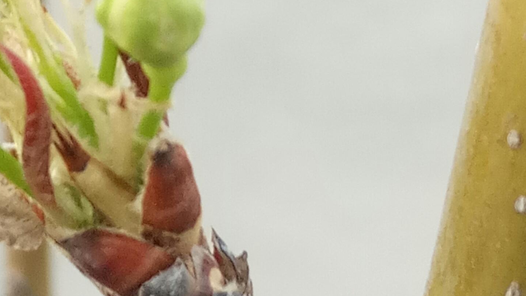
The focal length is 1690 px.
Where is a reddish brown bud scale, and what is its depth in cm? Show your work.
Pixel: (34, 129)
Edge pixels: (10, 49), (45, 201)
Size in the image = √((45 - 10)² + (201 - 49)²) = 156 px
Actual size ≈ 1.1 cm
Depth = focal length × actual size / size in the image = 1690 × 1.1 / 156 = 11.9 cm
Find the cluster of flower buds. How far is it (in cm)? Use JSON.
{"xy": [42, 73], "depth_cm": 12.2}
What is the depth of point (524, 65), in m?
0.126
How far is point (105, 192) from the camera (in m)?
0.122
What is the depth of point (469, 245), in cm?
13.0
